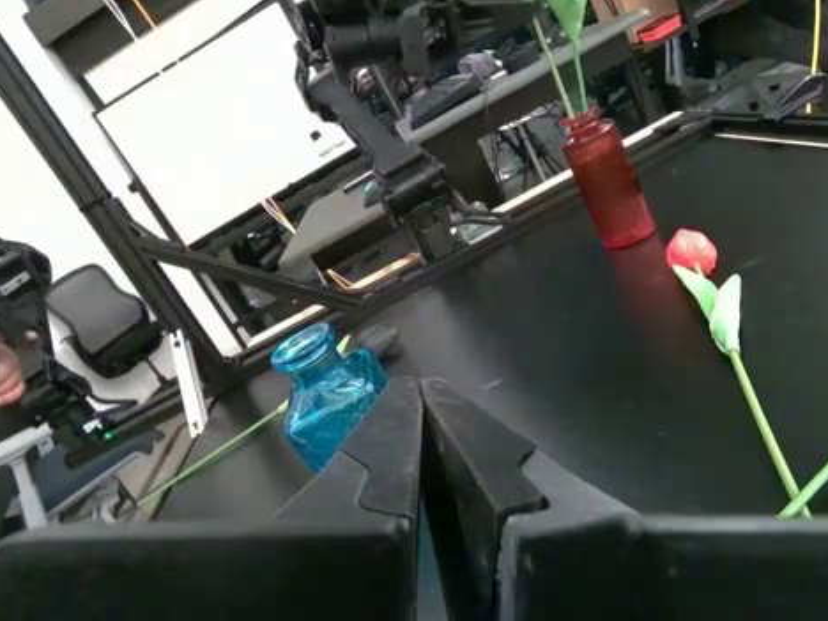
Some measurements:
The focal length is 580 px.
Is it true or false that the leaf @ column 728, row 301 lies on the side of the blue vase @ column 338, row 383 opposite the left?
true

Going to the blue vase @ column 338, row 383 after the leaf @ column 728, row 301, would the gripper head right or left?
left

